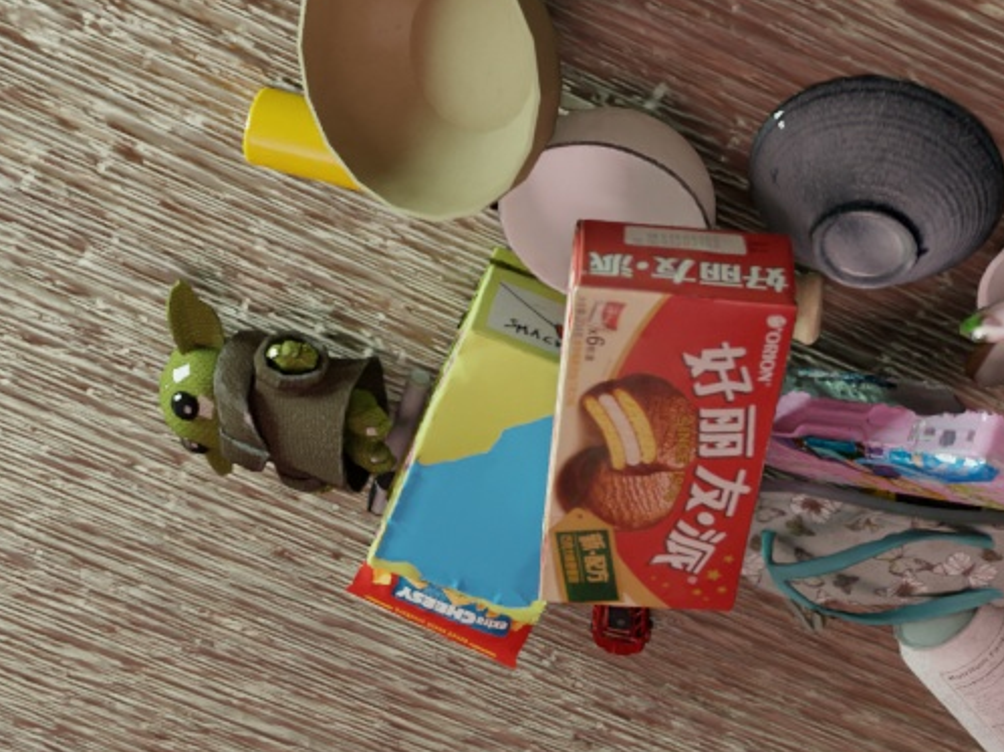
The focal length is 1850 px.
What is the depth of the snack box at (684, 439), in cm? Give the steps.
Edge pixels: (689, 229), (651, 607)
Physical span ≈ 20.4 cm
Apparent span = sqrt((689 - 651)^2 + (607 - 229)^2) = 380 px
Depth = focal length * physical span / apparent span = 1850 * 20.4 / 380 = 99.3 cm
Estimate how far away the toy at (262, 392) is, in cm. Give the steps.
Edge pixels: (160, 371), (398, 464)
Physical span ≈ 15.9 cm
Apparent span = sqrt((398 - 160)^2 + (464 - 371)^2) = 256 px
Depth = focal length * physical span / apparent span = 1850 * 15.9 / 256 = 114.9 cm
